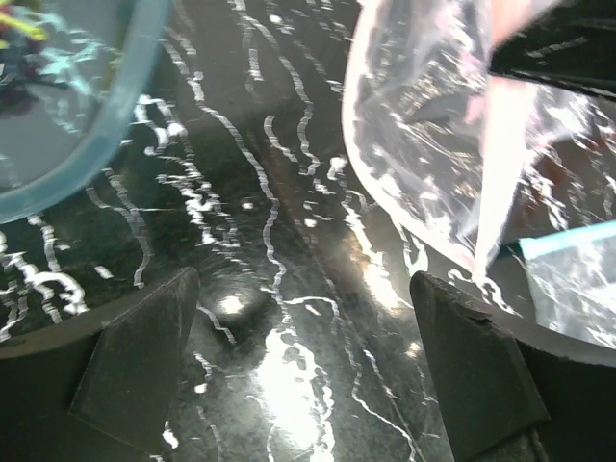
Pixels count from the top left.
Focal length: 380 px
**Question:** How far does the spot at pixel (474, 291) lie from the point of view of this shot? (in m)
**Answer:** 0.326 metres or so.

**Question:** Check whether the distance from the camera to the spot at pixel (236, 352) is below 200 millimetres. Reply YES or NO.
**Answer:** NO

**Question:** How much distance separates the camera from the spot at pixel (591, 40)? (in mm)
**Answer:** Around 148 millimetres.

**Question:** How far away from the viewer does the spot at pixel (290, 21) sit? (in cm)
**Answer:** Its depth is about 31.3 centimetres.

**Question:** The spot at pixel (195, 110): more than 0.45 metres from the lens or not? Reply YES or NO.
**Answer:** NO

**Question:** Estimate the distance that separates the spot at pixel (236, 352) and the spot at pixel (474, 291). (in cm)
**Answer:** Estimated: 21.0 centimetres.

